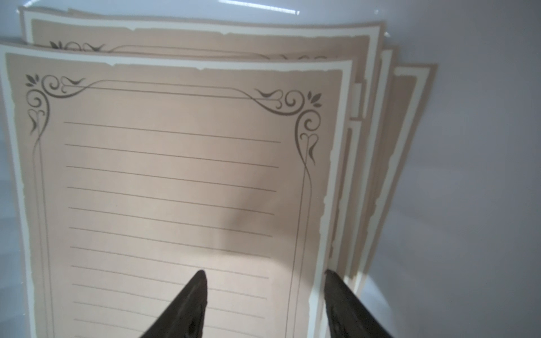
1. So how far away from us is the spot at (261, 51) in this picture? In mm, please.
I'd say 91 mm.
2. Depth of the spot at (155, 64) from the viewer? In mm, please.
The depth is 98 mm.
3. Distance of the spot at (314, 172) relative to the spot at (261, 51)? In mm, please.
Close to 61 mm.
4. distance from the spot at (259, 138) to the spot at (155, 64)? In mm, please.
approx 64 mm
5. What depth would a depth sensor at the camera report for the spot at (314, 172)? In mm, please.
Close to 96 mm.
